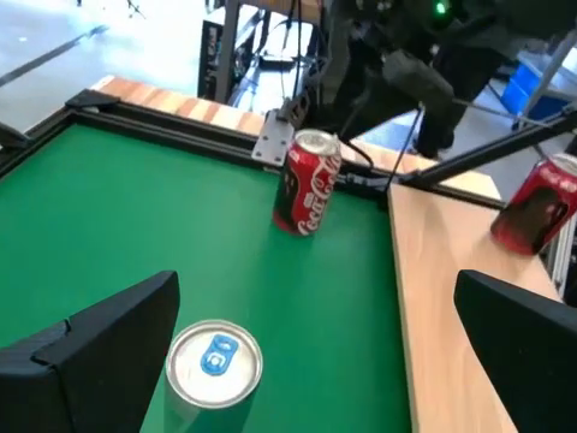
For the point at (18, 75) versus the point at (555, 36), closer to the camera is the point at (555, 36).
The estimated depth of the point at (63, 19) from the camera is 296.7 cm.
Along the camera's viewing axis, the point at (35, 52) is 241.9 cm out.
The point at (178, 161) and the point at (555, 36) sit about 46.8 cm from each other.
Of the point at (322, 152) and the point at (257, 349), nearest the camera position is the point at (257, 349).
